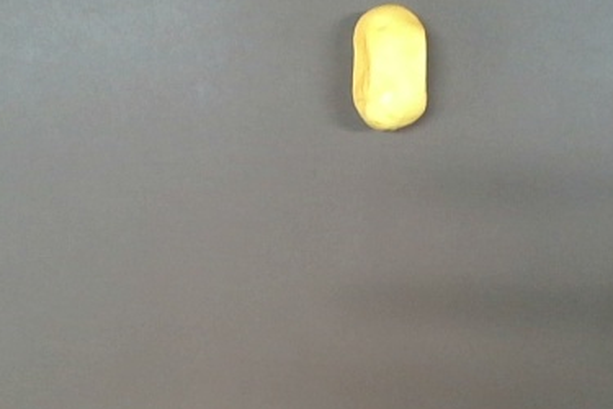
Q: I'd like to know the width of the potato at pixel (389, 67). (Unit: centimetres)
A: 5.6
